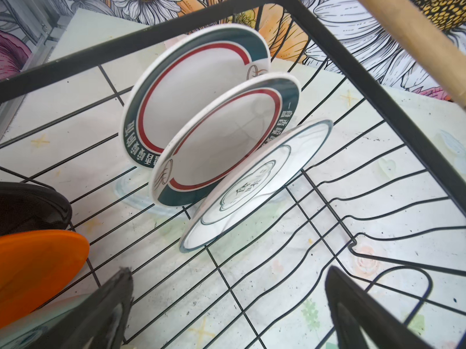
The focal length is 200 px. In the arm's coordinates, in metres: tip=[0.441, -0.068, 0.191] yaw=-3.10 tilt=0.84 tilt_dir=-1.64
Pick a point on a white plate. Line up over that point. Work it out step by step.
White plate: pixel (222, 55)
Where the gripper would land: (211, 261)
Error right in the image ≈ -0.003 m
Error up in the image ≈ 0.159 m
Image right, in the arm's axes = (cos(yaw), sin(yaw)) = (cos(-3.10), sin(-3.10)) = (-0.999, -0.042)
Image up, in the arm's axes = (-sin(yaw), cos(yaw)) = (0.042, -0.999)
Move = error right × image right + error up × image up = -0.003 × (-0.999, -0.042) + 0.159 × (0.042, -0.999) = (0.010, -0.159) m
Goal = tip + move = (0.441, -0.068) + (0.010, -0.159) = (0.451, -0.227) m
Distance to move = √(0.010² + (-0.159)²) = 0.159 m
Lined up before the move (within 0.02 m)? 0.159 ≥ 0.02, so no
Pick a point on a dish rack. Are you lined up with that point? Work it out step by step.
Dish rack: pixel (329, 221)
Where the gripper would land: (211, 261)
Error right in the image ≈ 0.174 m
Error up in the image ≈ 0.051 m
Image right, in the arm's axes = (cos(yaw), sin(yaw)) = (cos(-3.10), sin(-3.10)) = (-0.999, -0.042)
Image up, in the arm's axes = (-sin(yaw), cos(yaw)) = (0.042, -0.999)
Move = error right × image right + error up × image up = 0.174 × (-0.999, -0.042) + 0.051 × (0.042, -0.999) = (-0.172, -0.058) m
Goal = tip + move = (0.441, -0.068) + (-0.172, -0.058) = (0.269, -0.126) m
Distance to move = √((-0.172)² + (-0.058)²) = 0.182 m
Lined up (within 0.02 m)? 0.182 ≥ 0.02, so no
